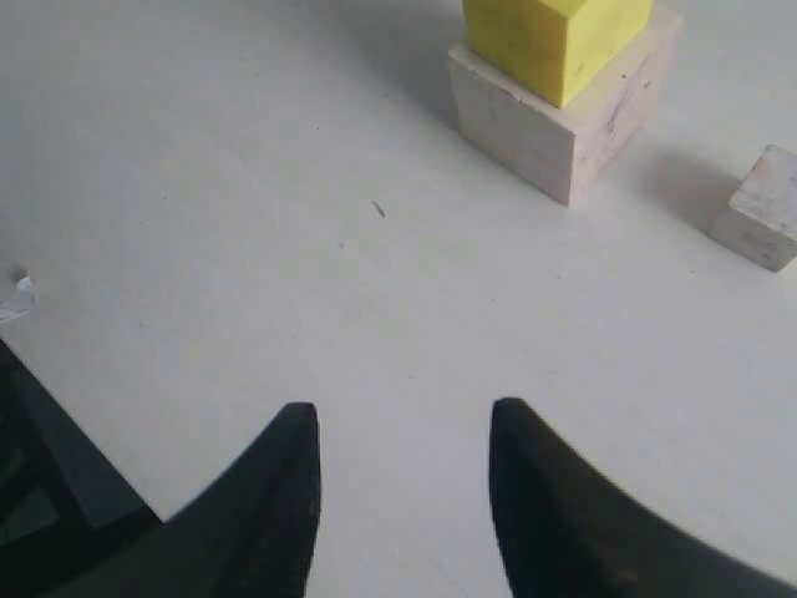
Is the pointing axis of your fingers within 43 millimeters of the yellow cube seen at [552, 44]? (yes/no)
no

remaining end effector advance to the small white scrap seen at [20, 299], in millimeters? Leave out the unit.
289

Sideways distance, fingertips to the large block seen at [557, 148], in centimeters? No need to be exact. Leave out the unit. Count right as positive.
+8

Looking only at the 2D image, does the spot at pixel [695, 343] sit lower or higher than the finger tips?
higher

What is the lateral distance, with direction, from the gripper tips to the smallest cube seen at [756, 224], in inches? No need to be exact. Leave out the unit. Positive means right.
+7

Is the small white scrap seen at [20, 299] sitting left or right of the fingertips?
left

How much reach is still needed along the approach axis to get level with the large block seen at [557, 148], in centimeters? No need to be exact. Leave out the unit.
21

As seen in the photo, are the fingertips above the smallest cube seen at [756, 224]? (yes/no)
no

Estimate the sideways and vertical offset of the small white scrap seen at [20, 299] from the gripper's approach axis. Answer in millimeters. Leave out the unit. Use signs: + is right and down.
[-252, +88]

